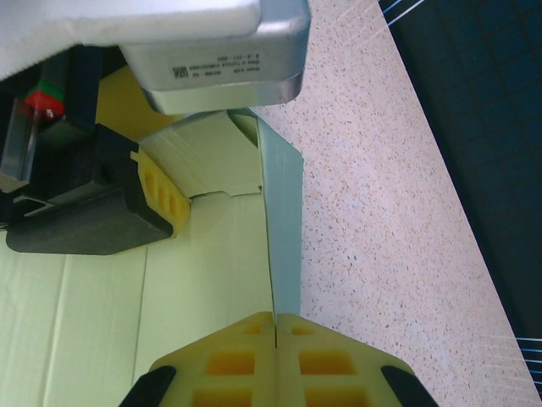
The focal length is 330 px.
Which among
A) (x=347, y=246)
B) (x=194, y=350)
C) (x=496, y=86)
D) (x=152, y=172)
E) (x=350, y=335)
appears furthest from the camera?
(x=496, y=86)

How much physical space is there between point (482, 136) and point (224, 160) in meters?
0.438

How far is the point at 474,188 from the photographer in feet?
1.533

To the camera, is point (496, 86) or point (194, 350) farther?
point (496, 86)

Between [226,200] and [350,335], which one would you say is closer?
[226,200]

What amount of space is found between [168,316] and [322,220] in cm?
15.5

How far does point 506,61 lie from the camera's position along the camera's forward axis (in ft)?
1.308

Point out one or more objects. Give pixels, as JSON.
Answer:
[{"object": "paper box", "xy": [284, 220]}]

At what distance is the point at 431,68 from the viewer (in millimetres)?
454

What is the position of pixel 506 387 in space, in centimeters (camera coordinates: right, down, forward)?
(30.0, 23.2, 42.1)

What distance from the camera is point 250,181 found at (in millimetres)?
145

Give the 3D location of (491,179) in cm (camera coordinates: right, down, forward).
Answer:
(30.0, -3.8, 44.9)

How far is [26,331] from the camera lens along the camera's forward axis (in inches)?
5.97

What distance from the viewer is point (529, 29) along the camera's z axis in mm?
376

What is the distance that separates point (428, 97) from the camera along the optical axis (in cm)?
46.6

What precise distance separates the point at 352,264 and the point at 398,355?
0.098 m

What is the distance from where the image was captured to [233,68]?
6.4 centimetres
